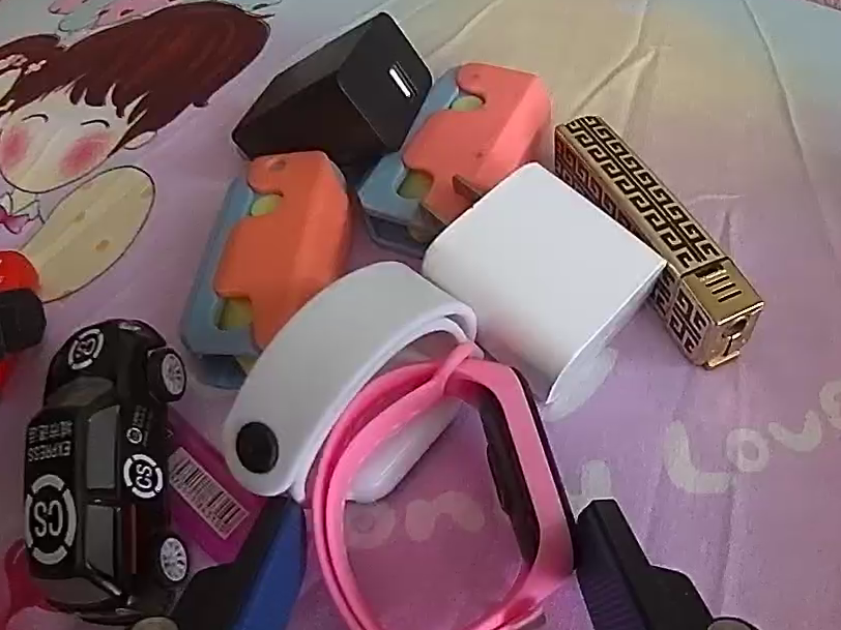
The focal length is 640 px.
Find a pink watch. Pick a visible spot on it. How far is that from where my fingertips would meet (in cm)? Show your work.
Where the fingertips would meet: at (439, 519), depth ≈ 12.9 cm
Pink watch: at (517, 447), depth ≈ 11.5 cm
Forward = object depth − fingertip depth = 11.5 − 12.9 = -1.4 cm
Right of the fingertips ≈ 1.4 cm
Down from the fingertips ≈ -1.8 cm
Straight-line distance = √(forward² + right² + down²) = √((-1.4)² + 1.4² + (-1.8)²) = 2.7 cm
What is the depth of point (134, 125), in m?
0.23
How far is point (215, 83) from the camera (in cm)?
24.1
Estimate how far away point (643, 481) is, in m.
0.13
